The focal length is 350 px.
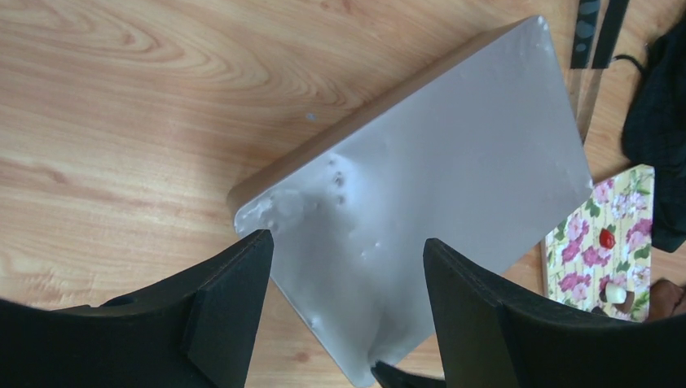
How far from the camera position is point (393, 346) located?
1.020 ft

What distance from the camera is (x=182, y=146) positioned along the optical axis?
0.286 metres

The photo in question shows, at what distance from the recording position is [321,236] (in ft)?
0.881

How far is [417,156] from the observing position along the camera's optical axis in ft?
0.939

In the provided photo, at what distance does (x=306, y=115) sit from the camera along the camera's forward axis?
317 mm

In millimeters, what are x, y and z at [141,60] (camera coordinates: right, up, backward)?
(-151, 100, -264)

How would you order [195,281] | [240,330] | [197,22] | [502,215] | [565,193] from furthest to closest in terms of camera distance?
[565,193], [502,215], [197,22], [240,330], [195,281]

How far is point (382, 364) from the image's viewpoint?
288 mm

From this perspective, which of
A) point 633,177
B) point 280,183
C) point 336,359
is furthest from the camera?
point 633,177

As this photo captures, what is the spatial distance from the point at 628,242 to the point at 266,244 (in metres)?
0.611

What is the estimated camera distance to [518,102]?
1.027 feet

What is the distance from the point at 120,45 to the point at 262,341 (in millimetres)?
283

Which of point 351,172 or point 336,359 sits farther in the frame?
point 336,359

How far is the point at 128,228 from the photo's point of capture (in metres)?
0.284

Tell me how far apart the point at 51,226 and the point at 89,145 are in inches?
2.69

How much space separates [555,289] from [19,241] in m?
0.594

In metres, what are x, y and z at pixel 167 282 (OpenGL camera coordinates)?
(-0.045, -0.023, -0.090)

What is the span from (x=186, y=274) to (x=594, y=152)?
53.4 cm

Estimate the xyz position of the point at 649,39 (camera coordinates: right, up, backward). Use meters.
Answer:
(0.405, 0.204, -0.455)

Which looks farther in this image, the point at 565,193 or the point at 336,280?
the point at 565,193

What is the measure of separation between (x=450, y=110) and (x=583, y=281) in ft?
1.294

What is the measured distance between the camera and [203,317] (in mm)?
81

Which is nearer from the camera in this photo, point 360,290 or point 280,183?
point 280,183
